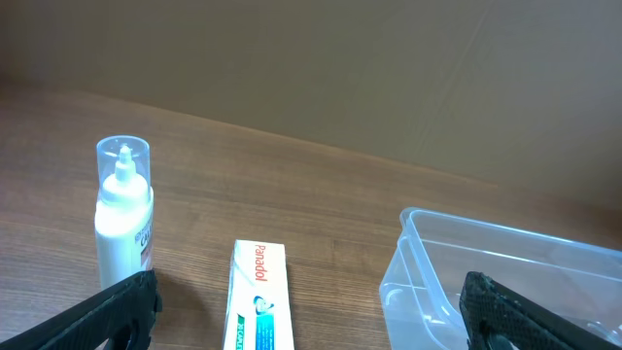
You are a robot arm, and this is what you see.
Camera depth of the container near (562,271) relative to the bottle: farther.
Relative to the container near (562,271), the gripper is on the left.
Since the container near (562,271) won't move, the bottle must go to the right in the image to meet it.
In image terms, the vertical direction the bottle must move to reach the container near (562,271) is down.
